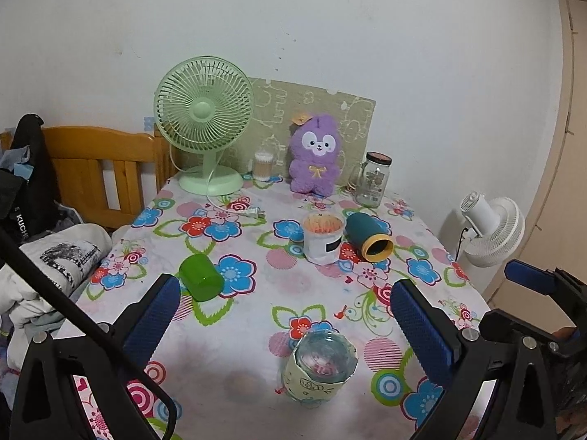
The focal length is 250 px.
[request] The purple plush toy — how wide is it in reality?
[reply] The breadth of the purple plush toy is about 4.7 inches.
[request] Of the green cup seen at x=200, y=276 and the purple plush toy, which lies nearer to the camera?
[reply] From the camera's viewpoint, the closer of the green cup seen at x=200, y=276 and the purple plush toy is the green cup.
